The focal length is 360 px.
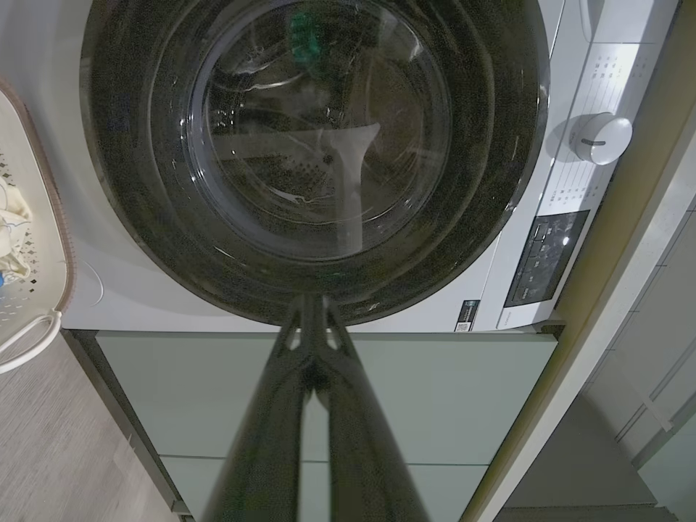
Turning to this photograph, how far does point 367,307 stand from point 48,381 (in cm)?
58.8

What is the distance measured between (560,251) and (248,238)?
42.9 cm

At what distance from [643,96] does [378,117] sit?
0.966ft

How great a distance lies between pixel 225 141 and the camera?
40.9 cm

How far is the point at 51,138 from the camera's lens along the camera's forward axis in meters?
0.377

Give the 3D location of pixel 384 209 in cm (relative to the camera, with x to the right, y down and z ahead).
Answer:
(4.5, -6.6, 45.9)

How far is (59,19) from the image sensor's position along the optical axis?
1.024 feet

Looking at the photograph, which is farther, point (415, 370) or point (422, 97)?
point (415, 370)

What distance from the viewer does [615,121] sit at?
393 mm

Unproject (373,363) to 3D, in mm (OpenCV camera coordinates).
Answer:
(40, 171, 603)

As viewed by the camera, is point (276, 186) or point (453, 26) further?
point (276, 186)

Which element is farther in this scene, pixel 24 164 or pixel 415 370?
pixel 415 370

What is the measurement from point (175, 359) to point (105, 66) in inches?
18.59

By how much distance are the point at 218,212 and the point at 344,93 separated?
8.36 inches

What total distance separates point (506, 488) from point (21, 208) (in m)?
1.006

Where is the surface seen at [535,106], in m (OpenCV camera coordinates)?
(0.182, -0.151, 0.356)

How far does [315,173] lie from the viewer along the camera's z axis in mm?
437

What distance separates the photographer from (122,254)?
0.472 metres

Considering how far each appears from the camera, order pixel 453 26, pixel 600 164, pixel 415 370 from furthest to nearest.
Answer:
pixel 415 370 → pixel 600 164 → pixel 453 26

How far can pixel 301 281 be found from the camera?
1.586ft

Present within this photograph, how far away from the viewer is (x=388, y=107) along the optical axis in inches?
15.53

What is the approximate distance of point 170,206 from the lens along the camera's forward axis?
1.327ft

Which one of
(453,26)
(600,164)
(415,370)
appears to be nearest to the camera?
(453,26)
